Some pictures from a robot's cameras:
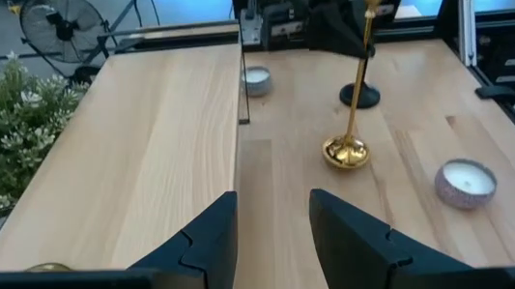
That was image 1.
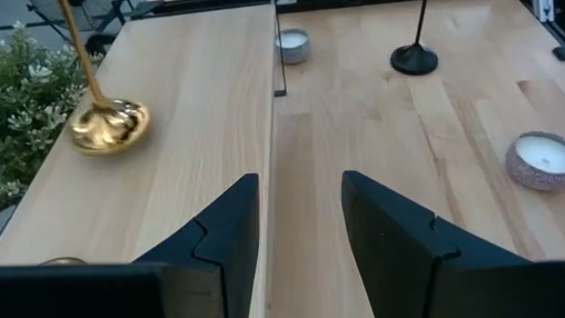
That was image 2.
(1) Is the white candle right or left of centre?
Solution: Right
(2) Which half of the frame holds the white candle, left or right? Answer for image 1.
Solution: Right
